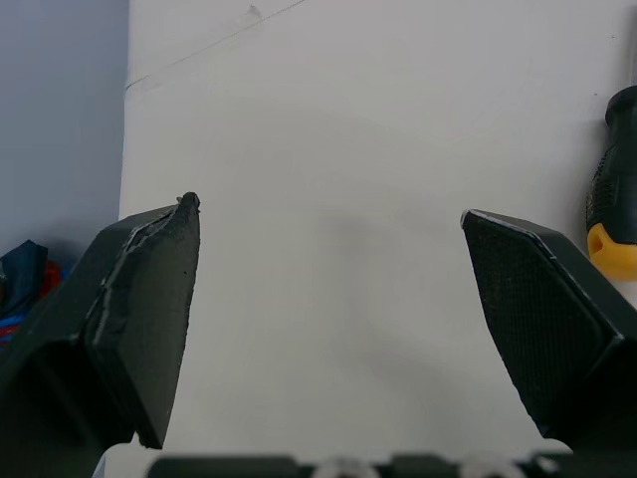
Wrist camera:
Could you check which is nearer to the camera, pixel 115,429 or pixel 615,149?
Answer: pixel 115,429
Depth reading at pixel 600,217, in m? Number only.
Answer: 0.15
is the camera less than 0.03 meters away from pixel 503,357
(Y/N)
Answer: N
